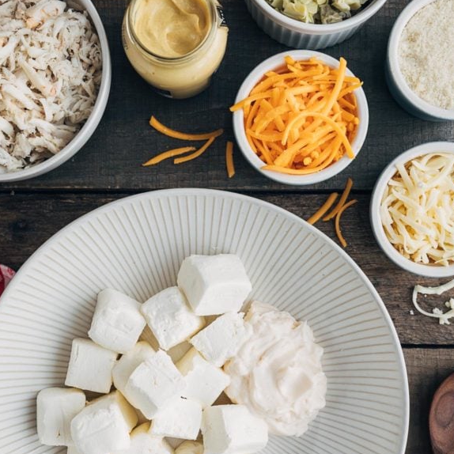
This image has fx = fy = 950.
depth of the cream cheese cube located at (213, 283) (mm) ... 596
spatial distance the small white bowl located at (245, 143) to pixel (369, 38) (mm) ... 126
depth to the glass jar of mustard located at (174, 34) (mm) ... 587
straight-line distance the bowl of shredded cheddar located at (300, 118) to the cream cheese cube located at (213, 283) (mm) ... 116
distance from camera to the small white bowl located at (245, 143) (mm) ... 608
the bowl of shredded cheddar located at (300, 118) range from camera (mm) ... 595
